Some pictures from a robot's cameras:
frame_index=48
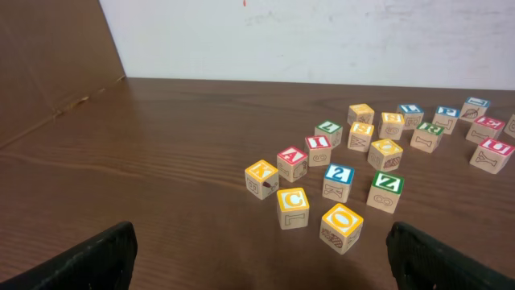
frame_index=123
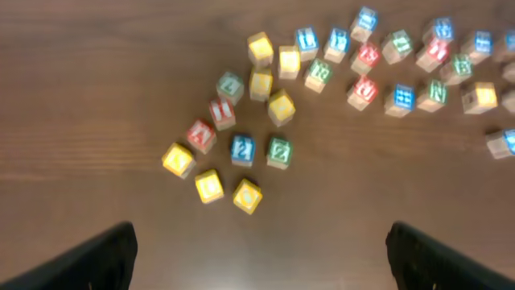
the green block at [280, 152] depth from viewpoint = 0.37 meters.
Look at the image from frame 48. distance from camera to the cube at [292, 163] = 0.32 meters.
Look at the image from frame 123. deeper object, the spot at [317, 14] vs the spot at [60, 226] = The spot at [317, 14].
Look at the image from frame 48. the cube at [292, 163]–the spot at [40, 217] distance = 0.31 meters.
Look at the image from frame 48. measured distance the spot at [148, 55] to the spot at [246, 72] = 0.25 meters.
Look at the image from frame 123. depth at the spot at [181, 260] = 0.35 meters.
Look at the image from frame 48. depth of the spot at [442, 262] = 0.07 meters.
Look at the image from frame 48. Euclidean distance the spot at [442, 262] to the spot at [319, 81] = 0.56 meters.
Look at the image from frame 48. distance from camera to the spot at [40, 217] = 0.31 meters.
